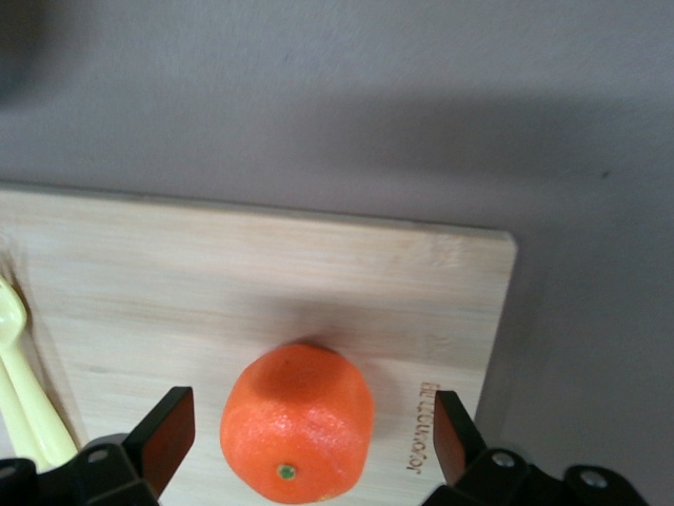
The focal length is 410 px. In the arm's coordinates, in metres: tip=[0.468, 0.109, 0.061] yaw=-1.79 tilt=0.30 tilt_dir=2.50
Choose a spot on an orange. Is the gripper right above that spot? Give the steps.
Orange: at (299, 421)
Where the gripper would land: (323, 376)
Offset right in the image ≈ -0.008 m
Offset up in the image ≈ -0.010 m
Image right, in the arm's axes = (cos(yaw), sin(yaw)) = (cos(-1.79), sin(-1.79)) = (-0.217, -0.976)
Image up, in the arm's axes = (-sin(yaw), cos(yaw)) = (0.976, -0.217)
Move = offset right × image right + offset up × image up = -0.008 × (-0.217, -0.976) + (-0.010) × (0.976, -0.217) = (-0.008, 0.010) m
Target = tip + move = (0.468, 0.109) + (-0.008, 0.010) = (0.460, 0.119) m
Distance to move = √((-0.008)² + 0.010²) = 0.013 m
Lined up (within 0.02 m)? 0.013 < 0.02, so yes
